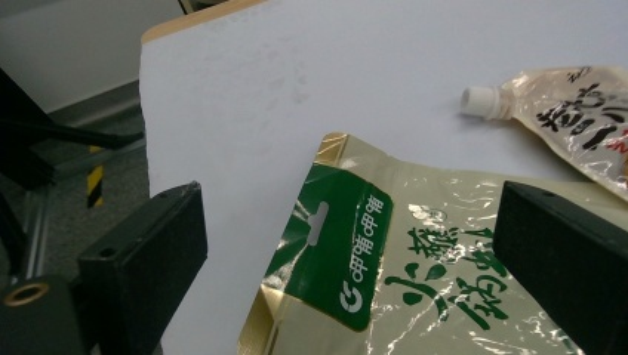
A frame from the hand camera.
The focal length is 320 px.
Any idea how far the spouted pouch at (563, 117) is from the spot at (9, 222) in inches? 51.6 in
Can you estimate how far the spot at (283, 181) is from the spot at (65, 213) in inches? 47.6 in
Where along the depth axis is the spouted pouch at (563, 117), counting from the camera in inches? 7.2 in
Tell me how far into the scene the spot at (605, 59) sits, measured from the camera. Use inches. 8.7 in
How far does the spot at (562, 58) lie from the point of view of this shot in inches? 9.0 in
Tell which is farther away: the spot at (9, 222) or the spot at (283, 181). the spot at (9, 222)
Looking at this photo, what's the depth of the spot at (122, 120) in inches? 51.3 in
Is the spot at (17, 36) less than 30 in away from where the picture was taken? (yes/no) no
